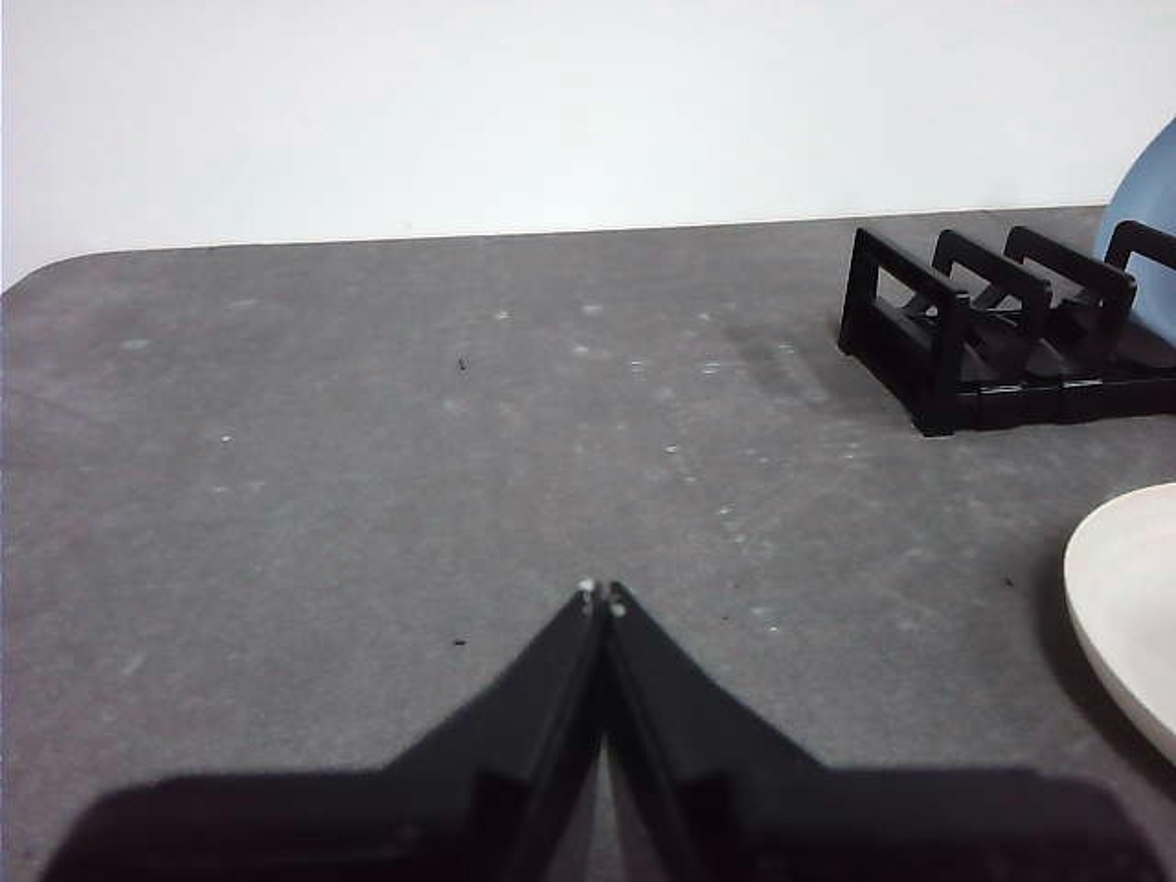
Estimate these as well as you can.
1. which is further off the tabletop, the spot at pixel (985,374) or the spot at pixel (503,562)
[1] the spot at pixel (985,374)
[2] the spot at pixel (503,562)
1
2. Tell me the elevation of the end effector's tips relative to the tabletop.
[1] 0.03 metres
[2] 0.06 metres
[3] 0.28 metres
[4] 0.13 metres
4
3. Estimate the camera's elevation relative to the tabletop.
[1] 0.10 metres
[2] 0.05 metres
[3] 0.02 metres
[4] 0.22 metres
4
